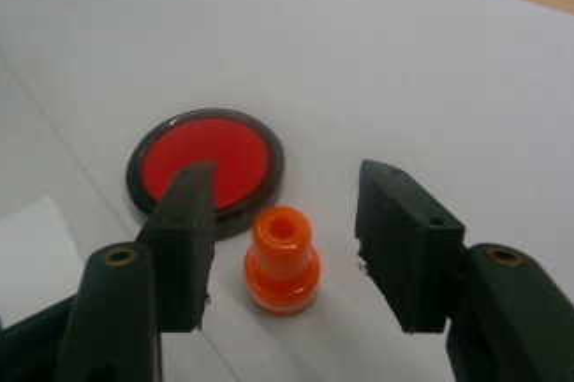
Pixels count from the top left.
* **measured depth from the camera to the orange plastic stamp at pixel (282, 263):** 11.8 cm
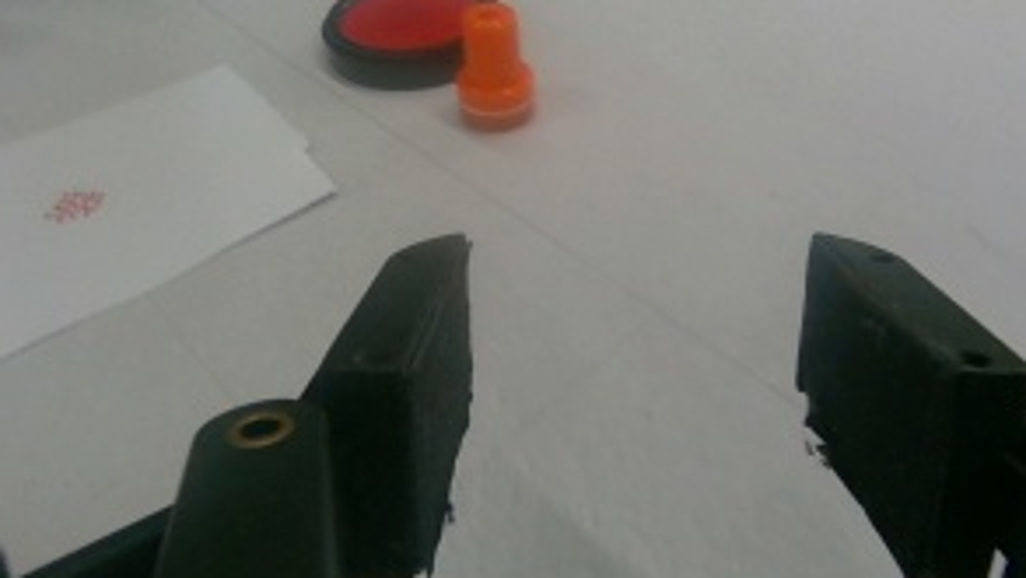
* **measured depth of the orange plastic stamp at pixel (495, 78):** 25.3 cm
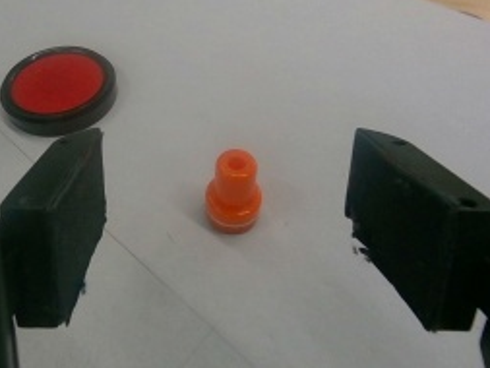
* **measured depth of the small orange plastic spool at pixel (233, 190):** 18.3 cm
